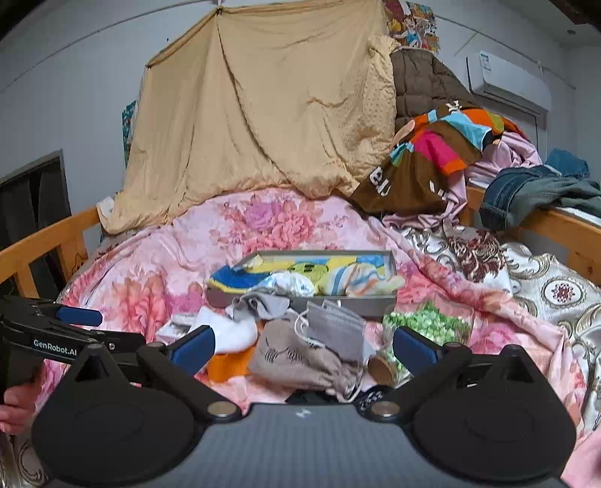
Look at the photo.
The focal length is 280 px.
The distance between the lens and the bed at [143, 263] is 53.0 cm.
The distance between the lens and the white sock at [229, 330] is 35.1 cm.
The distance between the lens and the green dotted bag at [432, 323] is 35.8 cm.
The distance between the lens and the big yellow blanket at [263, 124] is 103.1 cm.
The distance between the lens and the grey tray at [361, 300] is 43.5 cm.
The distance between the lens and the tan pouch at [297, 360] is 31.6 cm.
